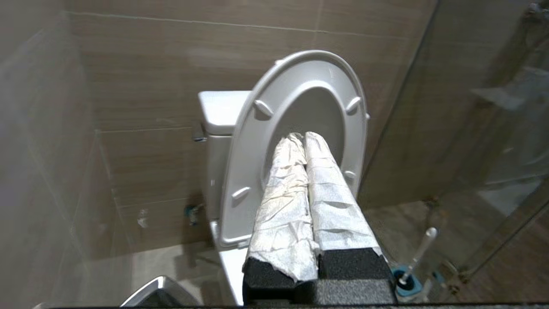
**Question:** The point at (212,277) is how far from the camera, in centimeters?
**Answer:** Roughly 114.8 centimeters.

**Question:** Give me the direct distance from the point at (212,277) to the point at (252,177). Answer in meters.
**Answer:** Around 0.744 meters.

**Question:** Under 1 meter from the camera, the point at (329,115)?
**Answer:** Yes

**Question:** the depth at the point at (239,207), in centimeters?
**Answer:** Maybe 61.6 centimeters.

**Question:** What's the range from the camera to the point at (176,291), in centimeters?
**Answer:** Roughly 77.5 centimeters from the viewpoint.

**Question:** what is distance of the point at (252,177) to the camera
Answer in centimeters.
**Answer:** Estimated at 59.4 centimeters.

